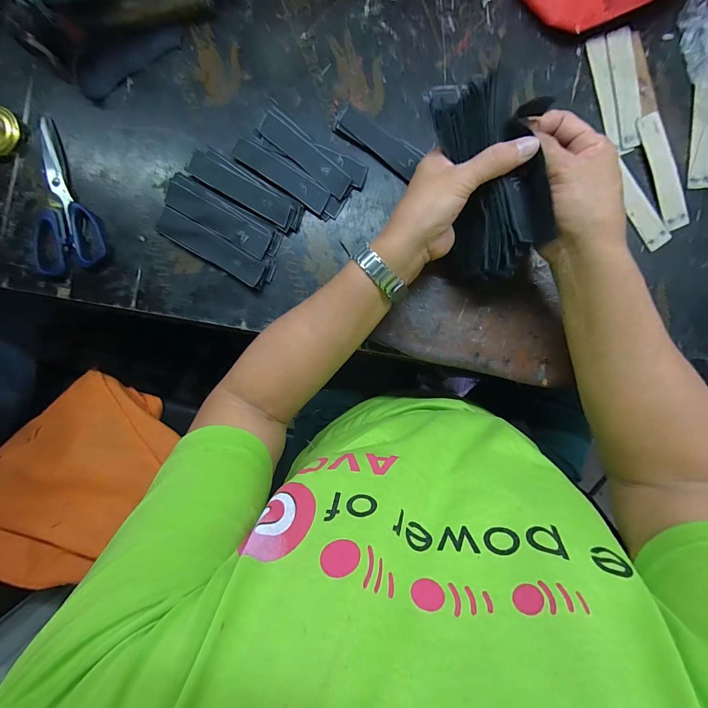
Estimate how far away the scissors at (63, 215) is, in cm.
37.9
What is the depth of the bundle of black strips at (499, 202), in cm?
26.3
